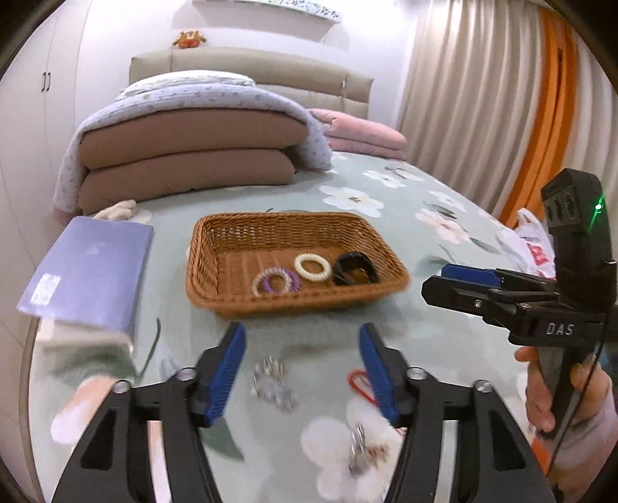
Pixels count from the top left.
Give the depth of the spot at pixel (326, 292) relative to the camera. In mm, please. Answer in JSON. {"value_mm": 268}
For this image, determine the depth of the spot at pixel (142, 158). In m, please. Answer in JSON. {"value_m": 0.441}
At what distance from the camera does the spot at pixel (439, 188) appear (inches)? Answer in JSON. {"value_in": 43.4}
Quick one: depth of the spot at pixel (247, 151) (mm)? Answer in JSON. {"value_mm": 584}
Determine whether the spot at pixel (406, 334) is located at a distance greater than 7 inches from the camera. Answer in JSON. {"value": true}
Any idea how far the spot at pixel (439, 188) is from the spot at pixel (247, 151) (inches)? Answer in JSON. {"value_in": 40.8}
